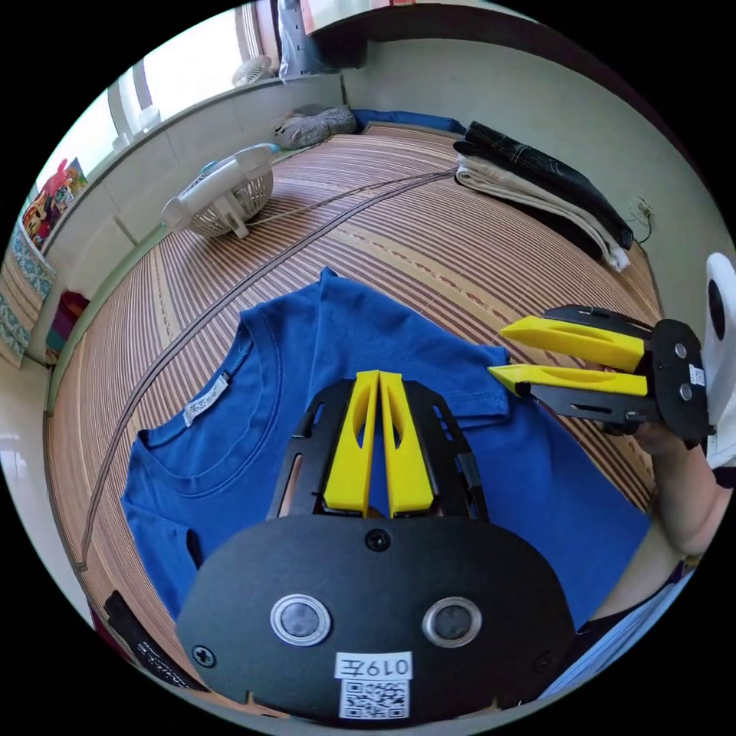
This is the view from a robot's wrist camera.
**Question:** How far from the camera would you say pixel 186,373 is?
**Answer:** 11.3 inches

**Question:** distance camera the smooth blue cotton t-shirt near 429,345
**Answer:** 10.1 inches

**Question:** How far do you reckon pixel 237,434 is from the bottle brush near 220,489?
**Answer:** not in the image

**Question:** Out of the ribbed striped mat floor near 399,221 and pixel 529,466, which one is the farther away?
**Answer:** the ribbed striped mat floor near 399,221

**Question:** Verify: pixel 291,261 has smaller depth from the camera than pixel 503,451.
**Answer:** no

